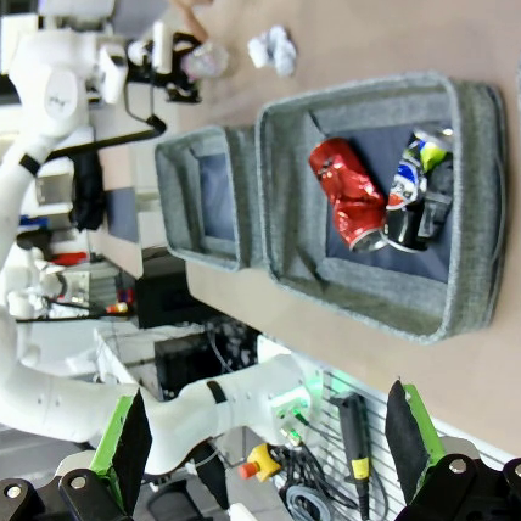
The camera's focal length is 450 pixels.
* **the crushed red can at (347, 184) est. width:** 5.3 centimeters
